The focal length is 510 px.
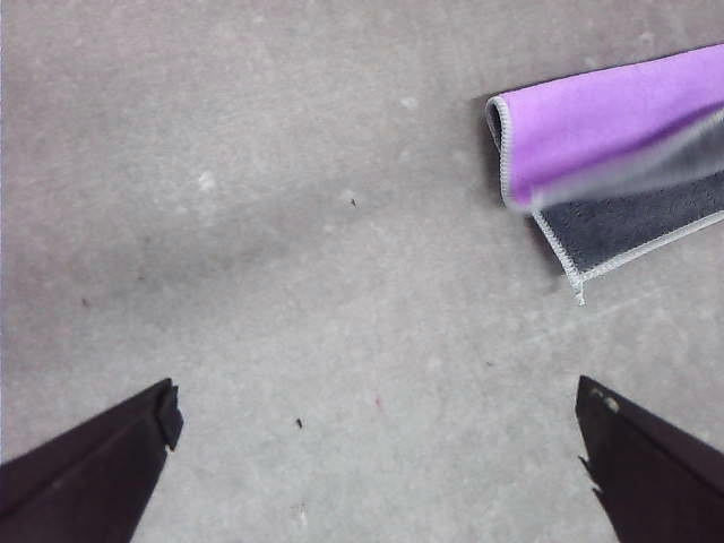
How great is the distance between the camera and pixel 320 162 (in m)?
0.294

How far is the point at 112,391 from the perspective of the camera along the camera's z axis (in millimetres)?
259

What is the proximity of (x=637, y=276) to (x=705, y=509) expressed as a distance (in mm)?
276

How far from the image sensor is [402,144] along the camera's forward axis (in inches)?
11.99

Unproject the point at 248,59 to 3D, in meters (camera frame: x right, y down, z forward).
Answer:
(-0.073, -0.120, 0.292)

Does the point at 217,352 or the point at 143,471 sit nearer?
the point at 143,471

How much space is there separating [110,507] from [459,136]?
27.2cm

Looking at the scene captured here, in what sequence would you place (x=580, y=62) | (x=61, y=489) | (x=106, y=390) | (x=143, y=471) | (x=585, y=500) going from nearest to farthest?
(x=61, y=489)
(x=143, y=471)
(x=106, y=390)
(x=585, y=500)
(x=580, y=62)

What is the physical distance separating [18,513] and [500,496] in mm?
270

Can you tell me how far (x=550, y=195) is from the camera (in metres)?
0.311

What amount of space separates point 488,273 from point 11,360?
25.4cm

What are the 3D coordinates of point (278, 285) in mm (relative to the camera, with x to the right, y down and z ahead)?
(-54, 8, 281)

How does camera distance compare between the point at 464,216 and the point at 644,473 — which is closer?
the point at 644,473

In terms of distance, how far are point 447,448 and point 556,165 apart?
0.178 m

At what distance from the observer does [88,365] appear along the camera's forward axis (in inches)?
10.15

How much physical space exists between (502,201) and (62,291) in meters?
0.245

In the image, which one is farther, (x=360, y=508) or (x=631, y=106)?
(x=631, y=106)

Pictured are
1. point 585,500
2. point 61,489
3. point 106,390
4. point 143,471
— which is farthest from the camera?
point 585,500

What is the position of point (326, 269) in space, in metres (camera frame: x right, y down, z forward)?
(-0.028, 0.000, 0.288)

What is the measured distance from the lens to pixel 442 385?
294 millimetres

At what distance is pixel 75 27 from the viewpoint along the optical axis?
0.274 m

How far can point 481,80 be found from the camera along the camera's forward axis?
0.319m

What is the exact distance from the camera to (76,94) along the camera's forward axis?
0.889 ft
